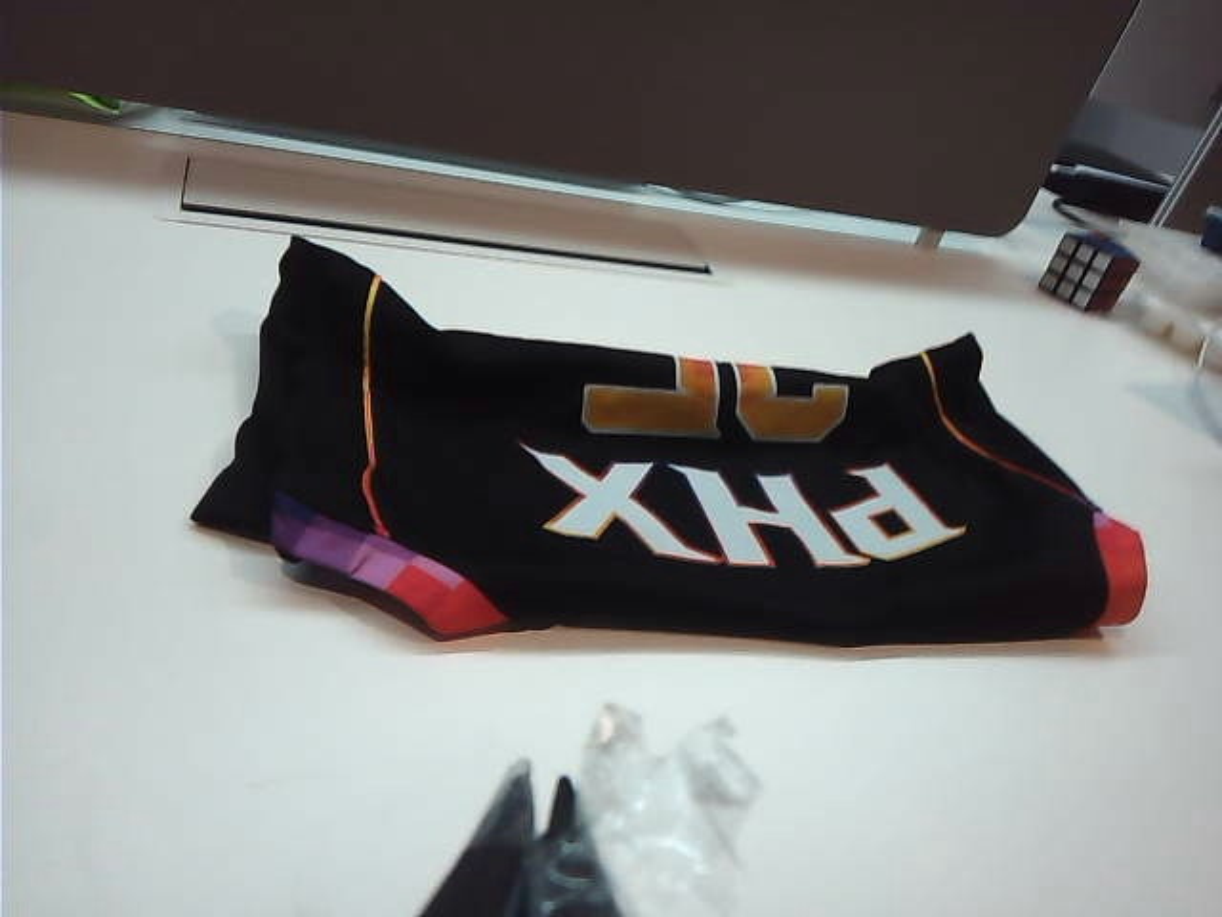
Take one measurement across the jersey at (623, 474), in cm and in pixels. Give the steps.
True span ~ 42.1 cm
Edge pixels: (247, 420), (1145, 551)
Apparent span = sqrt((1145 - 247)**2 + (551 - 420)**2) = 908 px
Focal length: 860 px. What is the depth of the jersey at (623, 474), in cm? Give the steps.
Distance = focal length * true span / apparent span = 860 * 42.1 / 908 = 39.9 cm
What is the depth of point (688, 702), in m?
0.313
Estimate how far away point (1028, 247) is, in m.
1.073
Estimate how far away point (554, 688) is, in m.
0.302
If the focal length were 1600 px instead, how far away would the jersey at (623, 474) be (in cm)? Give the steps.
Distance = focal length * true span / apparent span = 1600 * 42.1 / 908 = 74.2 cm
